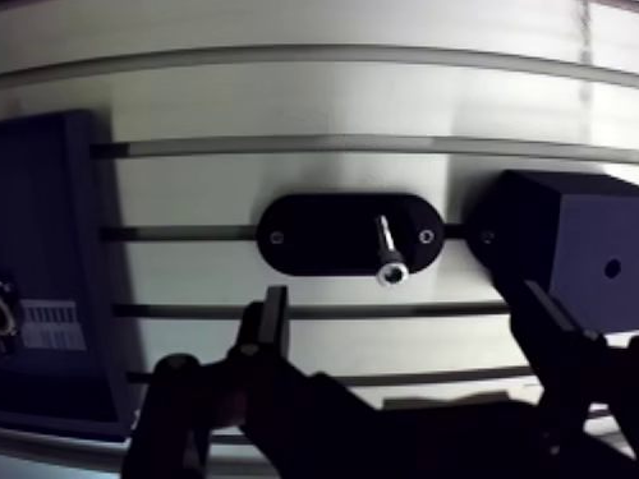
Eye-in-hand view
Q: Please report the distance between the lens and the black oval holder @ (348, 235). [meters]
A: I'd estimate 0.263m.
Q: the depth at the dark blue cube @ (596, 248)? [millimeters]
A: About 208mm from the camera.
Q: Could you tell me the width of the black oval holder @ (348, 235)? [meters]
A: Somewhere near 0.045m.
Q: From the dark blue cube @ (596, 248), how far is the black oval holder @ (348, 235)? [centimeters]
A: Roughly 13.0cm in a straight line.
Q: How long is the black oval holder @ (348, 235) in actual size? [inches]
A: I'd guess 4.1in.
